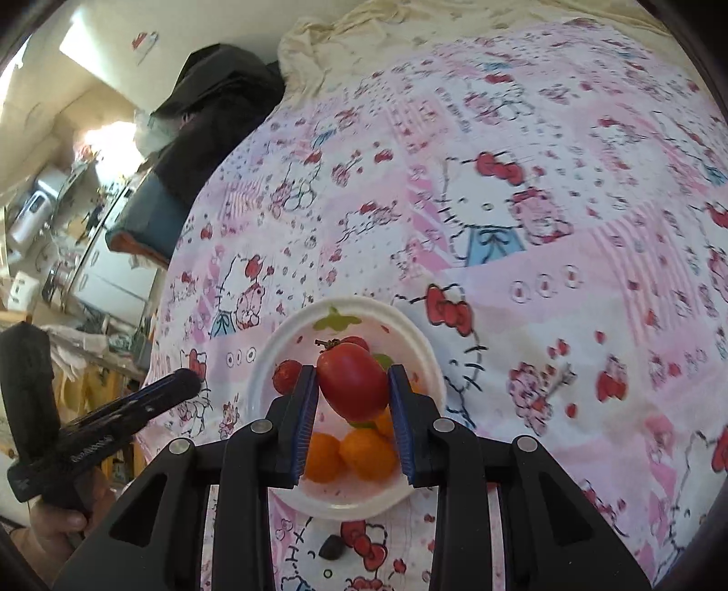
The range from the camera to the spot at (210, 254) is 41.7 cm.
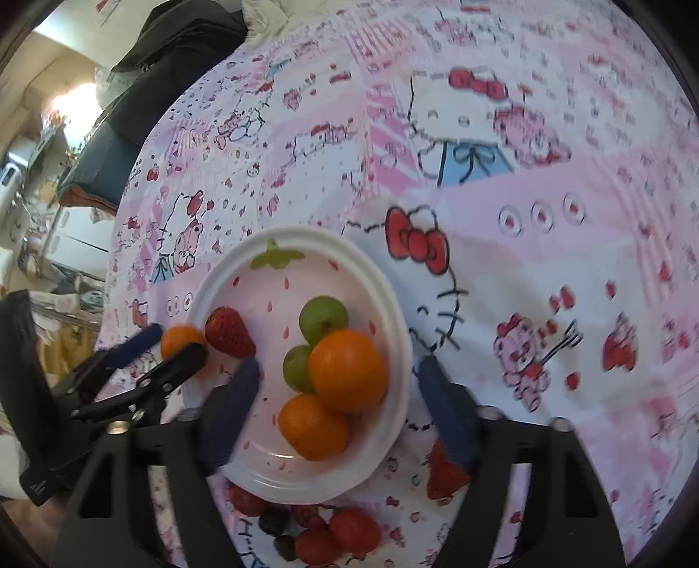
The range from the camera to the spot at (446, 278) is 14.0 cm.
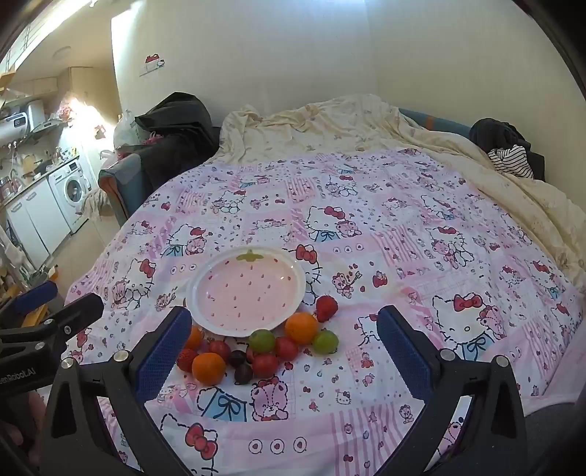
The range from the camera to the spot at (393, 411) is 17.2 cm.
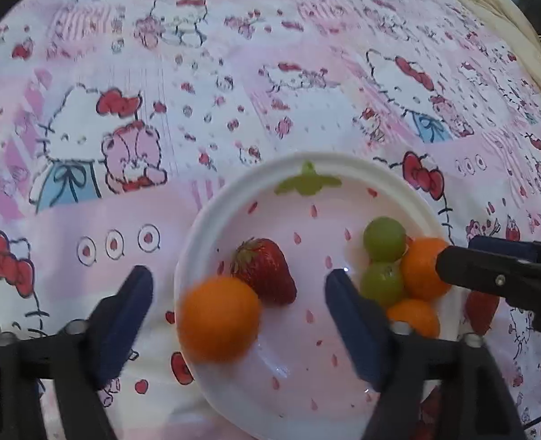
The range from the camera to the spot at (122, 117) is 18.1 cm.
